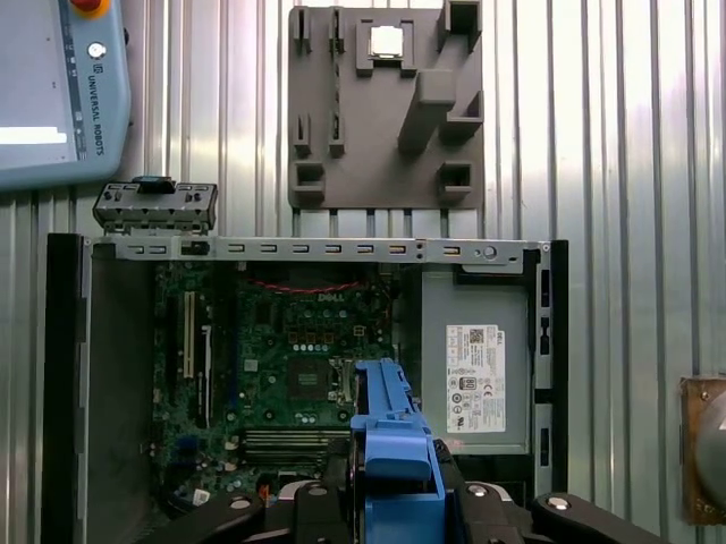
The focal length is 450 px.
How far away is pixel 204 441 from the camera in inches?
17.72

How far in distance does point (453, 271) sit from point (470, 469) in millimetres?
235

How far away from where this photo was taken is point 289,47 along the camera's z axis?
1.560 feet

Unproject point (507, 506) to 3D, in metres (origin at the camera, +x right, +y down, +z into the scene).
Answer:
(0.035, 0.055, 0.107)

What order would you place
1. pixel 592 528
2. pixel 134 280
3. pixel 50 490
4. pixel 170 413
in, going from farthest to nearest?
pixel 170 413
pixel 134 280
pixel 50 490
pixel 592 528

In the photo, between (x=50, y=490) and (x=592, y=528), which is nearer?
(x=592, y=528)

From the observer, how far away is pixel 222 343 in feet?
1.335

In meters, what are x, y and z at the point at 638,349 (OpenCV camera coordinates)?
(0.300, 0.079, 0.485)

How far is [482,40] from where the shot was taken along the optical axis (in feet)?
1.603

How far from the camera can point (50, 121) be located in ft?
1.449

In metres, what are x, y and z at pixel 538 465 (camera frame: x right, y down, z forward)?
(0.123, 0.132, 0.312)

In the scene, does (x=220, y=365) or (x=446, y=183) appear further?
(x=446, y=183)

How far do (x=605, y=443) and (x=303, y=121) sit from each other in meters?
0.471

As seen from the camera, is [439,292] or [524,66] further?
[524,66]

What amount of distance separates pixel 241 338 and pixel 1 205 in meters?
0.290

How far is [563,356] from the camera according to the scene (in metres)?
0.313

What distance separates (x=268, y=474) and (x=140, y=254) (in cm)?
26.7

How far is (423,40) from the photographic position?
0.477 m

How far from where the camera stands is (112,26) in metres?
0.438

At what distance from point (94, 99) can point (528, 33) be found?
0.461 m

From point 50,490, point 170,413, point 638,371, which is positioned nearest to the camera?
point 50,490

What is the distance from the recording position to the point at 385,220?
48.0 centimetres

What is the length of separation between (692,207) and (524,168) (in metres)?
0.193
